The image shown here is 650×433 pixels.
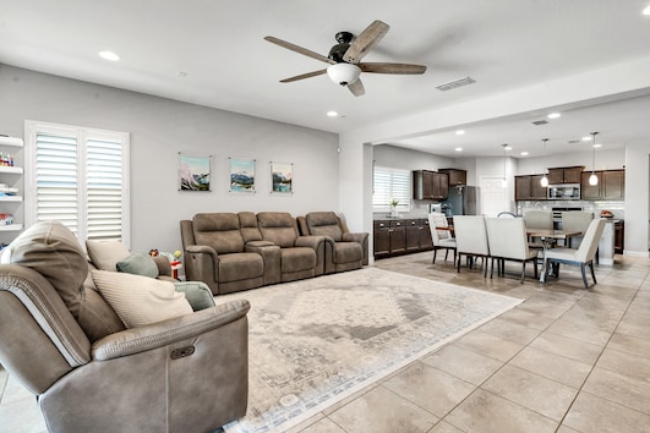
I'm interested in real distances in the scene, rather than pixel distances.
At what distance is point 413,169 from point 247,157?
185 inches

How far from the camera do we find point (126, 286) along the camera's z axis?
165cm

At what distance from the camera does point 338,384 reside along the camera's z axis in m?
2.09

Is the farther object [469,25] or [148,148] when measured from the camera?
[148,148]

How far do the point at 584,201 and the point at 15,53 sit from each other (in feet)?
38.2

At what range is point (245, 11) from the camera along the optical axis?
2.55 metres

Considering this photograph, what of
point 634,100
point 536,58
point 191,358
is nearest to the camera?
point 191,358

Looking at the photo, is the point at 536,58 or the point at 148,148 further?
the point at 148,148

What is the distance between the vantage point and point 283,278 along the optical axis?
474cm

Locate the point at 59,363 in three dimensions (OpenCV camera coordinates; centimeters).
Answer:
(-102, 57, 133)

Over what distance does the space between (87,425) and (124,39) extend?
10.3ft

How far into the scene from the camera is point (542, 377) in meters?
2.09

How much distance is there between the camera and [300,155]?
6.21 meters

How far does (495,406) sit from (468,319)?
1.40 meters

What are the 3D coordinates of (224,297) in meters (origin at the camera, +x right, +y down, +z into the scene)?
(-1.23, 1.01, 4.13)

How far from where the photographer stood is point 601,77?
3293 mm

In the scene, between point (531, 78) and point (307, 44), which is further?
point (531, 78)

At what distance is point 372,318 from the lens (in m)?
3.24

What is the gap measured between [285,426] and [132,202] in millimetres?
3889

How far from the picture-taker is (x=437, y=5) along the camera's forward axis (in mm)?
2339

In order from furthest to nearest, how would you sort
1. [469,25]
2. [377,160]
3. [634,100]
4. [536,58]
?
1. [377,160]
2. [634,100]
3. [536,58]
4. [469,25]

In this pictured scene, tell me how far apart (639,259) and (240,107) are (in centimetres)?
830

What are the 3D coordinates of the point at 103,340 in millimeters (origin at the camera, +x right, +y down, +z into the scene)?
(-922, 519, 1434)
